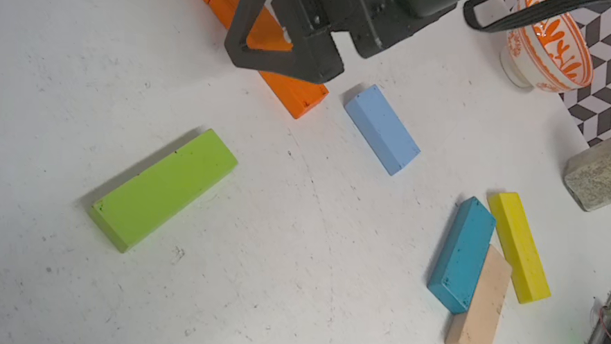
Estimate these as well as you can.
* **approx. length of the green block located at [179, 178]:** 76 millimeters
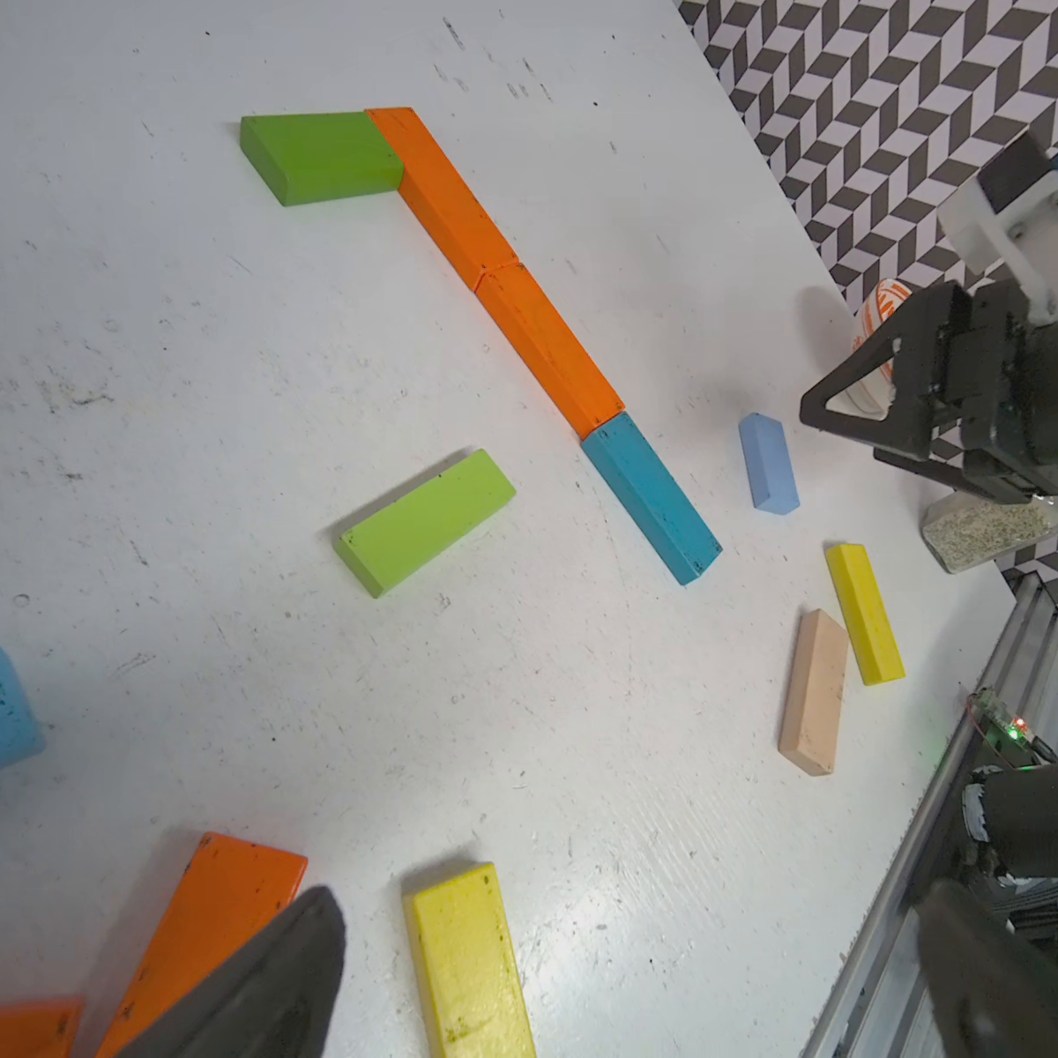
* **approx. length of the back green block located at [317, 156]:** 64 millimeters
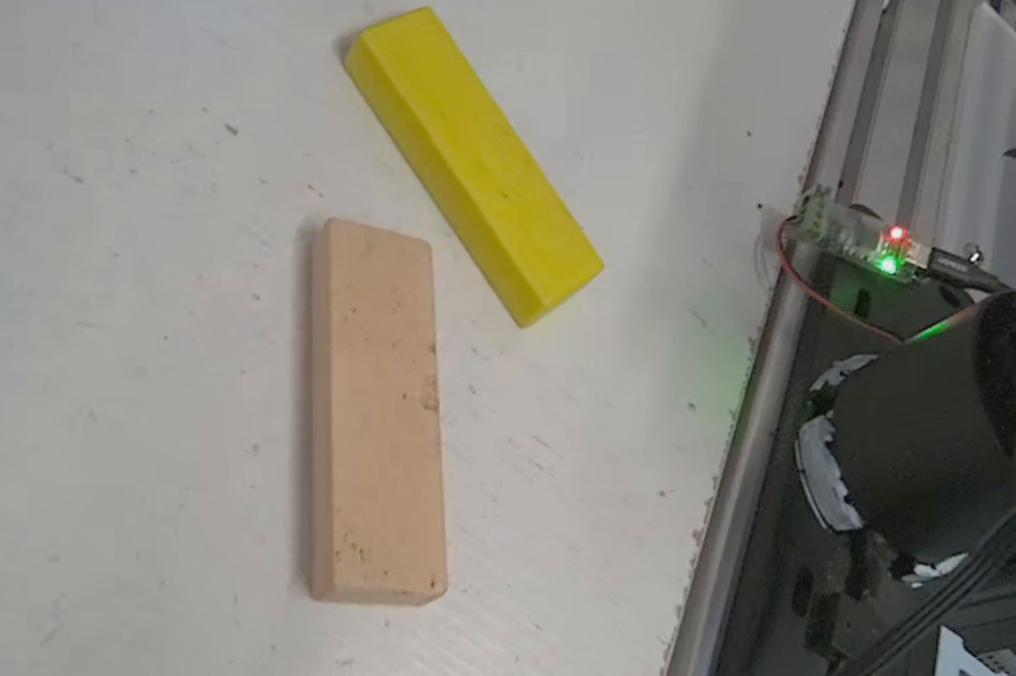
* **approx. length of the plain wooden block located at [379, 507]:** 89 millimeters
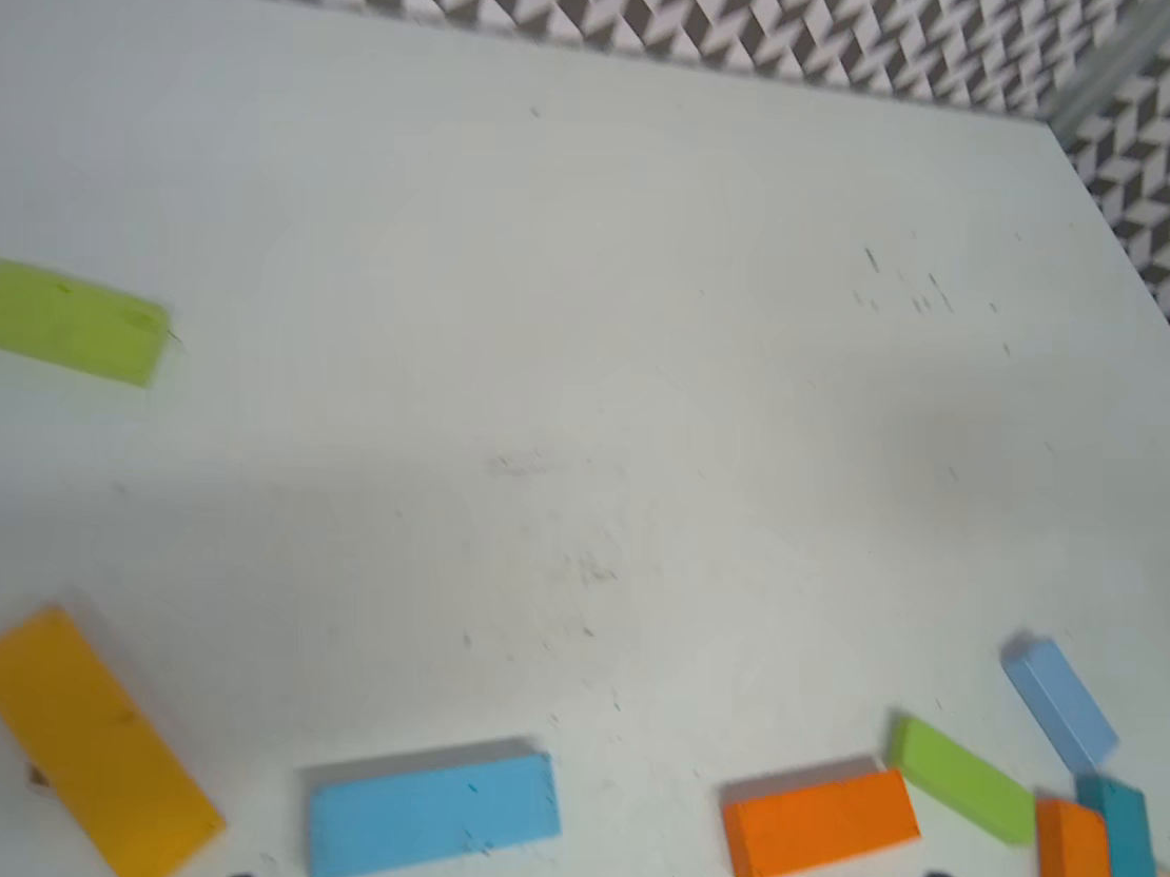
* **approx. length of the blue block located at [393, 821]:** 87 millimeters
